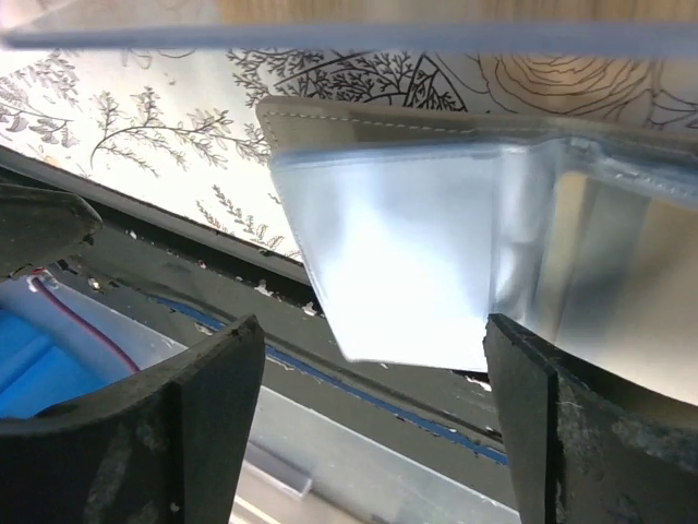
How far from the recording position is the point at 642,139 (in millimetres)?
90

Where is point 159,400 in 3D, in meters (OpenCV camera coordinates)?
(-0.034, 0.025, 0.085)

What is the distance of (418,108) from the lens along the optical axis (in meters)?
0.12

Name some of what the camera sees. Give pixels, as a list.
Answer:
- clear sleeve (400,251)

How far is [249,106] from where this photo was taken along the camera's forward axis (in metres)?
0.15

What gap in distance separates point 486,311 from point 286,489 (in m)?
0.45

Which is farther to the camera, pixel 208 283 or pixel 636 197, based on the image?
pixel 208 283

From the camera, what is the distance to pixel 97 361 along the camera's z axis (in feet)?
2.00

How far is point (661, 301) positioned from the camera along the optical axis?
0.352ft

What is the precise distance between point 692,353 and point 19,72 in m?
0.26

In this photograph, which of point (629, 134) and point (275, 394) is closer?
point (629, 134)

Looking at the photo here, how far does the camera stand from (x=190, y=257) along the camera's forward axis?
0.25 meters

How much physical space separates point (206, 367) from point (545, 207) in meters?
0.09

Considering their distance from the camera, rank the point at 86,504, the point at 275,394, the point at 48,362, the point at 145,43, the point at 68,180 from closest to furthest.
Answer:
the point at 86,504 → the point at 145,43 → the point at 68,180 → the point at 275,394 → the point at 48,362

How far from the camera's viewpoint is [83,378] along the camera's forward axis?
673mm

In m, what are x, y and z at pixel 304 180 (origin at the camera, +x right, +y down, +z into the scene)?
(-0.011, -0.021, 0.124)

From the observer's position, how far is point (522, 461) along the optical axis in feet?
0.37

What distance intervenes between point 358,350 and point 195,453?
85 mm
